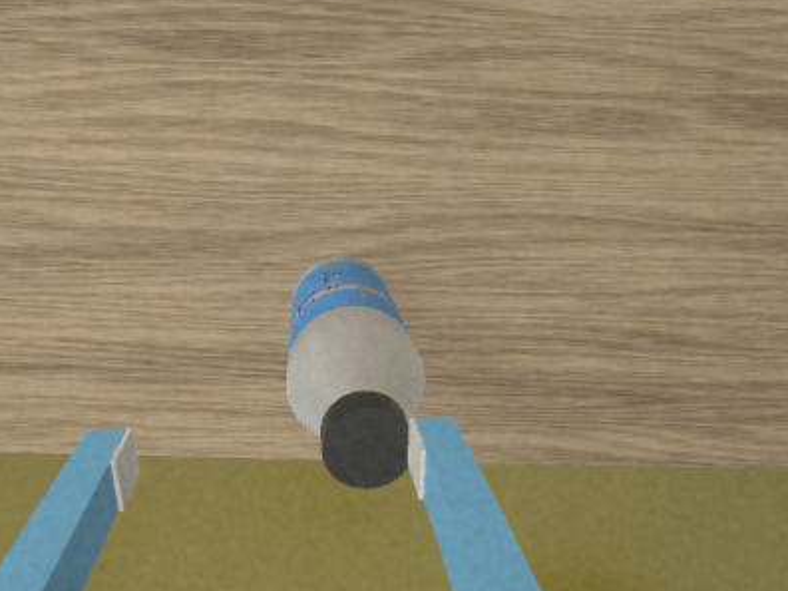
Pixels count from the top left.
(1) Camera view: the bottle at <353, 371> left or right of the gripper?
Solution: right
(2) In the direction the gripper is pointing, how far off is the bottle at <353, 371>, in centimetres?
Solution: 4.8
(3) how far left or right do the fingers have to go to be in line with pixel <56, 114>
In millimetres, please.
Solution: left by 117
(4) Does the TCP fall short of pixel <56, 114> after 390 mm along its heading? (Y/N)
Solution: N.
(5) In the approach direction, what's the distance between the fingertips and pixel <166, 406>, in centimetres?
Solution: 18.9
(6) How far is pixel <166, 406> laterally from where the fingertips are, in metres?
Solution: left by 0.075
